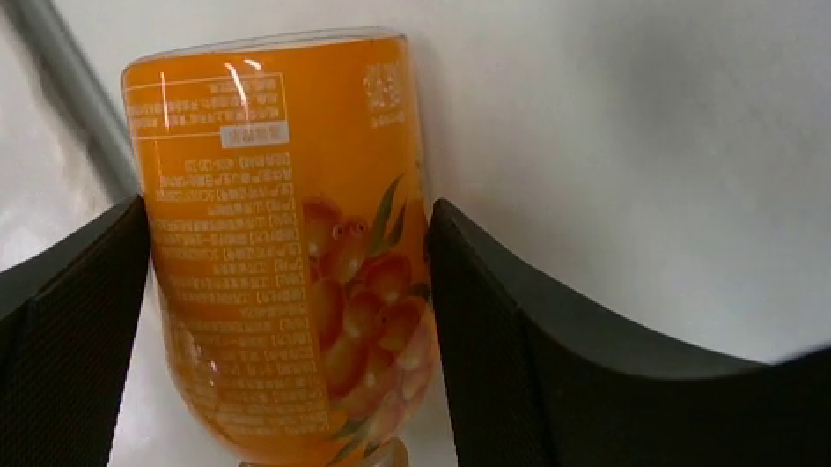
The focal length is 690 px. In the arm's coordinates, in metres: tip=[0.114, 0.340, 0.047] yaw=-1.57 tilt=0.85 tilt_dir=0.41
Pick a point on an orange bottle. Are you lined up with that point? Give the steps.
Orange bottle: at (275, 145)
Where the gripper would land if lowered straight down: (291, 214)
Offset right in the picture ≈ 0.008 m (measured in the arm's xy plane; from this camera angle, the point appears left of the landing spot)
Offset up in the picture ≈ 0.019 m
Picture right, in the arm's axes = (cos(yaw), sin(yaw)) = (cos(-1.57), sin(-1.57)) = (0.001, -1.000)
Picture up, in the arm's axes = (-sin(yaw), cos(yaw)) = (1.000, 0.001)
Move = offset right × picture right + offset up × picture up = 0.008 × (0.001, -1.000) + 0.019 × (1.000, 0.001) = (0.019, -0.008) m
Target = tip + move = (0.114, 0.340) + (0.019, -0.008) = (0.133, 0.332) m
Length of the move = √(0.019² + (-0.008)²) = 0.021 m
Lined up (within 0.02 m)? 0.021 ≥ 0.02, so no
